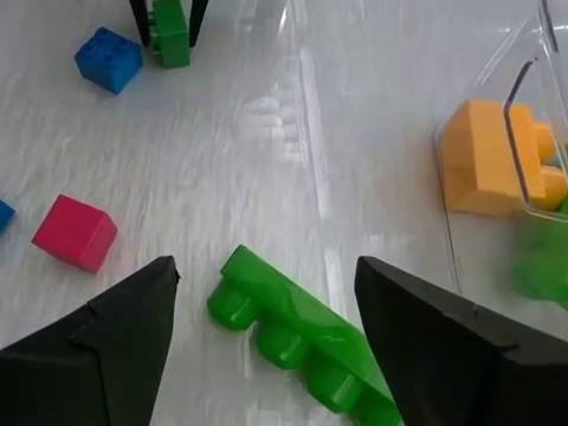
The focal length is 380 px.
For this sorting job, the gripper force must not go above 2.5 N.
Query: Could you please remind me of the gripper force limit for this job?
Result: The gripper force limit is 2.5 N.
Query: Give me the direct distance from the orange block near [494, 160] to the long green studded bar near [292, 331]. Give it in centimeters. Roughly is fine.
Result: 16
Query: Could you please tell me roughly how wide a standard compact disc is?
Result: A standard compact disc is about 12 centimetres across.
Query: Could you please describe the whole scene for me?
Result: Colourful toy building blocks lie on a pale, shiny surface, including a long green studded one near the black gripper fingers at the bottom. Blue and red blocks are on the left, and a small green block is between dark gripper-like tips at the top. On the right, a clear container holds an orange block and something green.
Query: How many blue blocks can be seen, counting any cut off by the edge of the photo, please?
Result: There are two blue blocks.
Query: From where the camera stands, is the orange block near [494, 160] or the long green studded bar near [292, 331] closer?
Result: long green studded bar
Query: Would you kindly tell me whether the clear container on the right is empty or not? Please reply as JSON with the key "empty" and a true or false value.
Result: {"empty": false}
